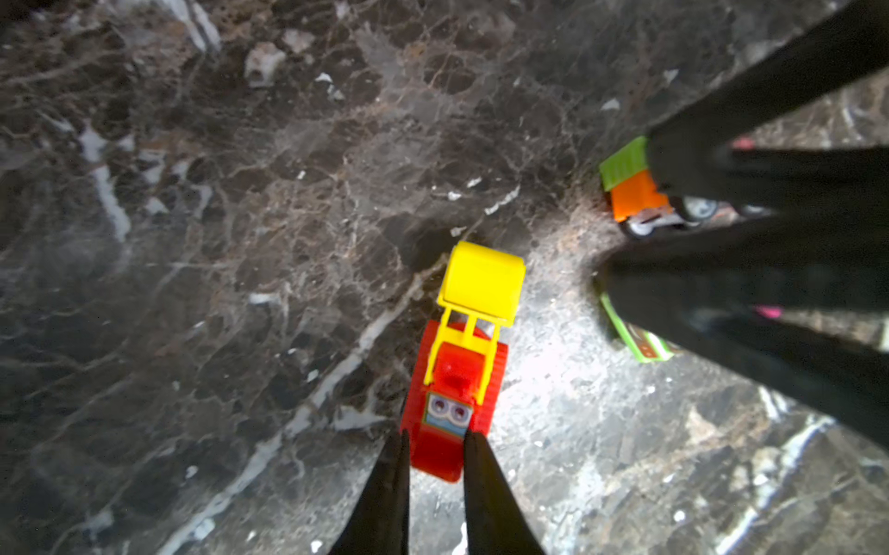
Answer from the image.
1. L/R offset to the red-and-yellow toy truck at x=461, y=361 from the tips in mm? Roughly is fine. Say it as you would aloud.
Right: seven millimetres.
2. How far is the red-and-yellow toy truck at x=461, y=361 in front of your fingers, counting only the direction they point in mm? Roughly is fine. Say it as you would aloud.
Ten millimetres.
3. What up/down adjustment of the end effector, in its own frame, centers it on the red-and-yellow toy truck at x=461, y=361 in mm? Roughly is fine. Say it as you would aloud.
Up: twenty-two millimetres.
